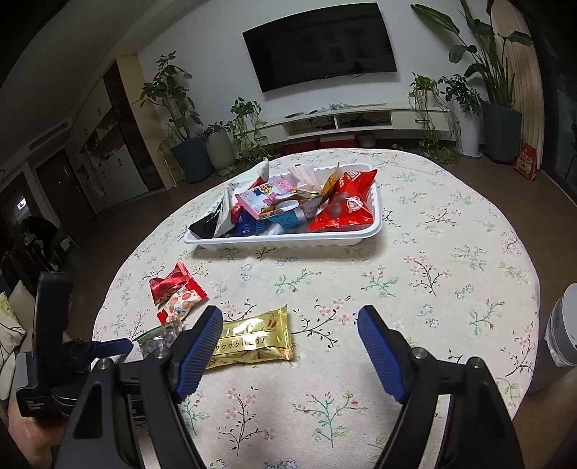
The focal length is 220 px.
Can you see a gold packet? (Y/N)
Y.
